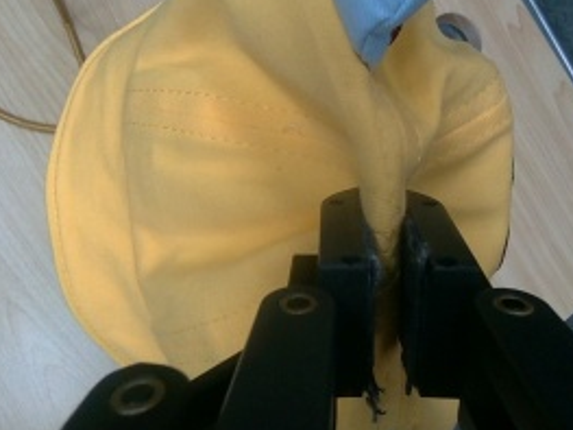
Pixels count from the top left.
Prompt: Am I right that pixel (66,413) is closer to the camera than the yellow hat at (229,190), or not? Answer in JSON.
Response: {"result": false}

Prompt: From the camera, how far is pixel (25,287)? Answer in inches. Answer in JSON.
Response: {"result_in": 12.4}

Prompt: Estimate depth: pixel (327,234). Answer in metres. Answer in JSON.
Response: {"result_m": 0.088}

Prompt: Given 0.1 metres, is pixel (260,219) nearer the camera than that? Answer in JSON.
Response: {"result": false}

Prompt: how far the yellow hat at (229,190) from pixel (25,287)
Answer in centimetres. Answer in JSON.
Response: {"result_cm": 24.1}

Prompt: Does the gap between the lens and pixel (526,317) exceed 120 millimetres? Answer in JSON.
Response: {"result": false}

